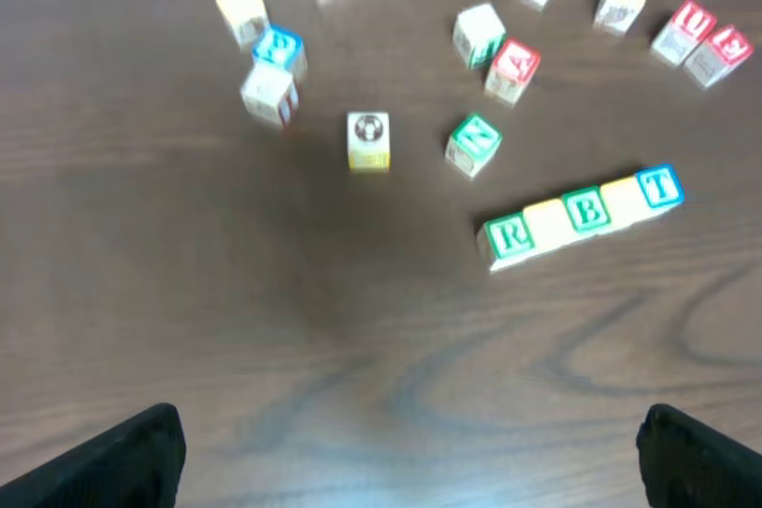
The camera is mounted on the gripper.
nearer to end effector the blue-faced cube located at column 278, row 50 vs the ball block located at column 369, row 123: the ball block
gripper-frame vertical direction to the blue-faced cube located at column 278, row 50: up
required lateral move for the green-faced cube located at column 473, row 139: right
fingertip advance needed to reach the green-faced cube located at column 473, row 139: 11.0 inches
